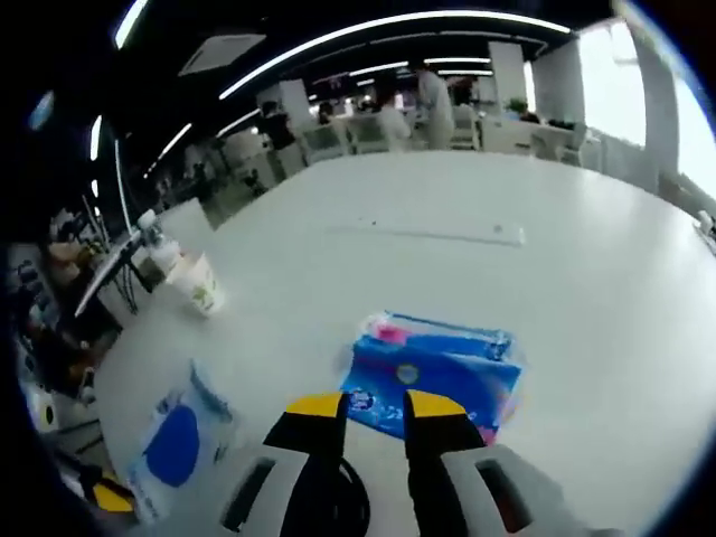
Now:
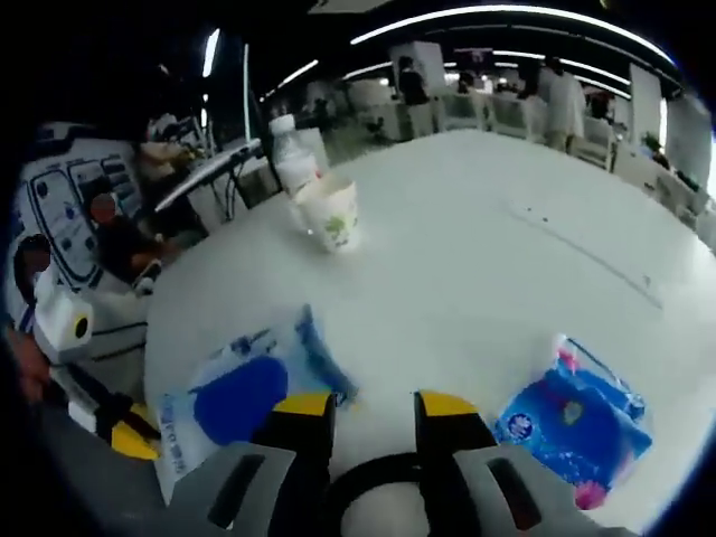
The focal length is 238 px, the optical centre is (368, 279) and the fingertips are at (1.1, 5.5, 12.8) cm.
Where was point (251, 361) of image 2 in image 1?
[170, 413]
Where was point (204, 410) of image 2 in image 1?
[155, 464]
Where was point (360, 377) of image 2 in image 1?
[237, 403]
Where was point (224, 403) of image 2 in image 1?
[166, 453]
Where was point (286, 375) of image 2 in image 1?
[194, 414]
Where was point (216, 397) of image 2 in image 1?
[159, 451]
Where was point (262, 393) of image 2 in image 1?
[184, 434]
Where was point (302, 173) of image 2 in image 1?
[169, 257]
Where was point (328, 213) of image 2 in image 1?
[191, 284]
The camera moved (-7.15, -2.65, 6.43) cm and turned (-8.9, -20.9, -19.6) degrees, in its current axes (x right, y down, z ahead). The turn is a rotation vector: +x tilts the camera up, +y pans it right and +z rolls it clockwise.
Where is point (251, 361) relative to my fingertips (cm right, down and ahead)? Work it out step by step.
Same point in image 1: (170, 413)
Lens distortion: too large to triangulate
Estimated depth: about 18.9 cm
Right of the camera: about -10.7 cm
Down from the camera: about 7.5 cm
Offset = (right, down, depth) - fingertips = (-10.7, 7.5, 18.9) - (1.1, 5.5, 12.8) = (-11.8, 2.0, 6.1) cm
Between the fingers? no
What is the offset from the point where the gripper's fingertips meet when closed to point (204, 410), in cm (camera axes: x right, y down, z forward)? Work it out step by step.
Same point in image 1: (155, 464)
Lens distortion: too large to triangulate
Estimated depth: about 15.5 cm
Right of the camera: about -15.2 cm
Down from the camera: about 12.0 cm
Offset = (right, down, depth) - fingertips = (-15.2, 12.0, 15.5) - (1.1, 5.5, 12.8) = (-16.3, 6.5, 2.7) cm
Between the fingers? no
